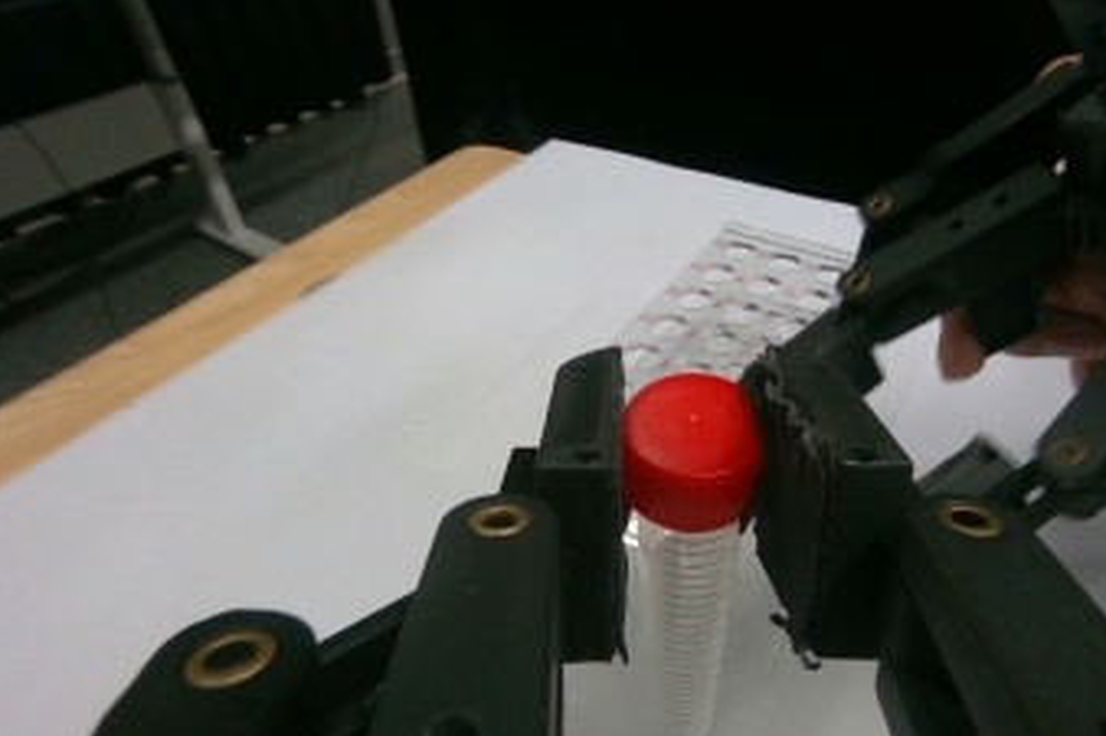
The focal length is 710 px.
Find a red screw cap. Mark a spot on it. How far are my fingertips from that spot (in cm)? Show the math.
Where the fingertips would meet: pixel (685, 434), depth ~ 11.4 cm
Red screw cap: pixel (695, 456), depth ~ 8.6 cm
Forward = object depth - fingertip depth = 8.6 - 11.4 = -2.8 cm
Right of the fingertips ~ -0.1 cm
Down from the fingertips ~ 0.1 cm
Total distance = sqrt(forward**2 + right**2 + down**2) = sqrt((-2.8)**2 + (-0.1)**2 + 0.1**2) = 2.8 cm
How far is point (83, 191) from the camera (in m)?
1.818
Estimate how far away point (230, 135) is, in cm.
208.0
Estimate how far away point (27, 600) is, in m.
0.296
